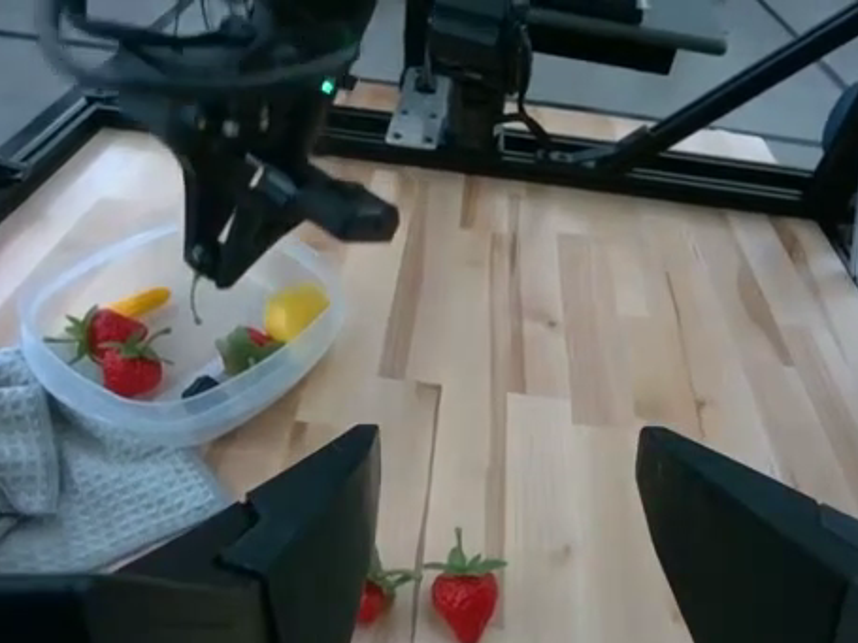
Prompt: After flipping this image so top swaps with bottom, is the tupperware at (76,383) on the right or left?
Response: Left

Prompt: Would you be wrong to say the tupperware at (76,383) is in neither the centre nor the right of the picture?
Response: No

